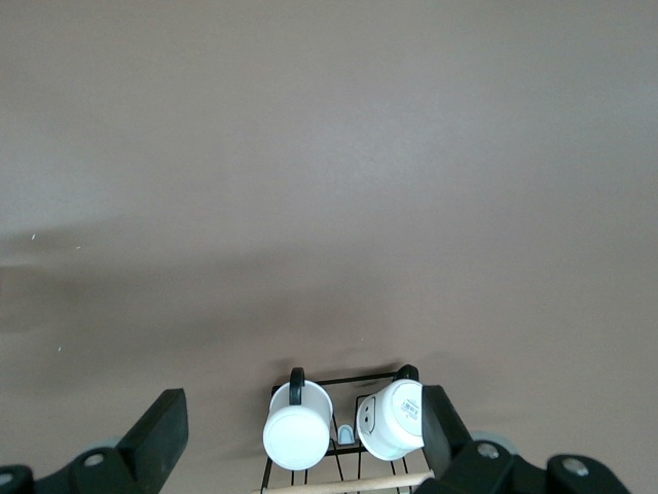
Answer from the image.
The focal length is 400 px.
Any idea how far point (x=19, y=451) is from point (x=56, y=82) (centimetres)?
Looks like 61.2 centimetres.
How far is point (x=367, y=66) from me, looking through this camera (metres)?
It's roughly 0.591 metres from the lens.
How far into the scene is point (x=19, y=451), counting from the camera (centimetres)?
About 67.5 centimetres from the camera.
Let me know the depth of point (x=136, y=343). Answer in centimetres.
Close to 64.9 centimetres.
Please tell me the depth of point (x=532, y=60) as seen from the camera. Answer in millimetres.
Approximately 593 millimetres.
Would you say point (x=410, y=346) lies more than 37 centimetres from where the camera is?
Yes.
